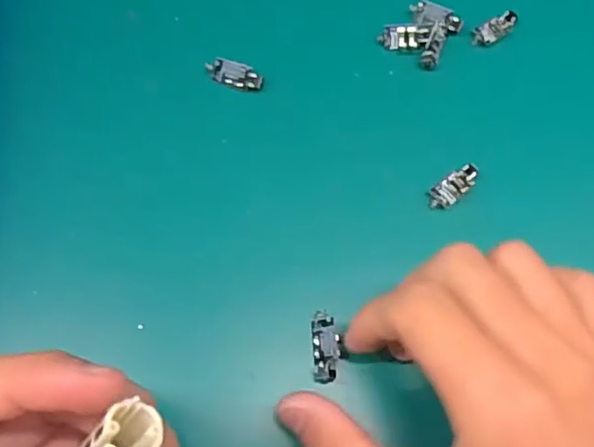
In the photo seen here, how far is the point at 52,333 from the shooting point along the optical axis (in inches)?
11.88

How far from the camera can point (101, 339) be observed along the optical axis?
0.328 m

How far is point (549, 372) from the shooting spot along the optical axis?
0.175 meters

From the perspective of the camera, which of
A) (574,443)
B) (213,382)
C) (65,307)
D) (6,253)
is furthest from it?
(213,382)

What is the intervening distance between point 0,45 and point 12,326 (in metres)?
0.130

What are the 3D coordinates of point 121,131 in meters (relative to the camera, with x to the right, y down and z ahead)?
(-0.095, -0.050, 0.330)

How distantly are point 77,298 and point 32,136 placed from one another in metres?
0.085

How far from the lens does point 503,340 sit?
0.182 meters

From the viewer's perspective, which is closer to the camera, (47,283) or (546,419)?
(546,419)

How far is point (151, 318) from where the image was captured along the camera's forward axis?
0.353 m

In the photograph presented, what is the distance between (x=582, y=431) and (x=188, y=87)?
0.896 feet

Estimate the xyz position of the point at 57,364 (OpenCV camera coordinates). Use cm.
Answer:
(-5.7, 3.4, 14.6)

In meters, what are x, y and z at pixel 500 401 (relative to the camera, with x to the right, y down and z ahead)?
(0.056, 0.049, 0.168)

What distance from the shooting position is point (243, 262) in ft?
1.279

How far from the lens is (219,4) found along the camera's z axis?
0.362 metres

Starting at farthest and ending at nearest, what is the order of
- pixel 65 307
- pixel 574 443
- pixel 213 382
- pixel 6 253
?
pixel 213 382, pixel 65 307, pixel 6 253, pixel 574 443

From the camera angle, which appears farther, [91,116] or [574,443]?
[91,116]

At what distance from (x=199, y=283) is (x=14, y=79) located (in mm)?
157

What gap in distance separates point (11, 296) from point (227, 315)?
14.0cm

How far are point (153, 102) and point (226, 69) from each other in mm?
80

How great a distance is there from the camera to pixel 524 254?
21.2 centimetres

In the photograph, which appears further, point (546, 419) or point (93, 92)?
point (93, 92)

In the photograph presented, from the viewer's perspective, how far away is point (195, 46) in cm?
35.6
